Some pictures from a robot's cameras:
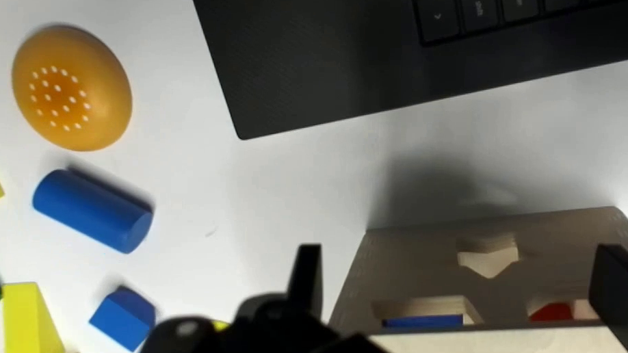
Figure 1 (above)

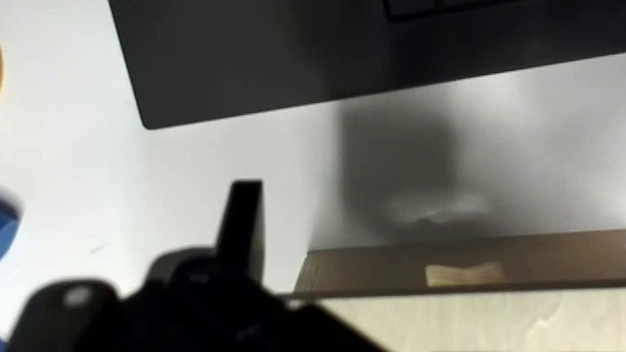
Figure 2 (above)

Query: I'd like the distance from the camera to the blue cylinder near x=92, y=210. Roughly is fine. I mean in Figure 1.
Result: Close to 12 inches.
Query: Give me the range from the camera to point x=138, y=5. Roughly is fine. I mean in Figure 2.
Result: It's about 10 inches away.
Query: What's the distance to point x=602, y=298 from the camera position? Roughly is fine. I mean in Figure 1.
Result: Around 6 inches.
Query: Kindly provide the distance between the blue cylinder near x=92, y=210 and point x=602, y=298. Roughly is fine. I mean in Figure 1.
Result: Around 11 inches.
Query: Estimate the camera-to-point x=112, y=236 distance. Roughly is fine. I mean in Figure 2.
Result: It's roughly 13 inches from the lens.
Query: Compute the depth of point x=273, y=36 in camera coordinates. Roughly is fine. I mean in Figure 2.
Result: 10 inches from the camera.
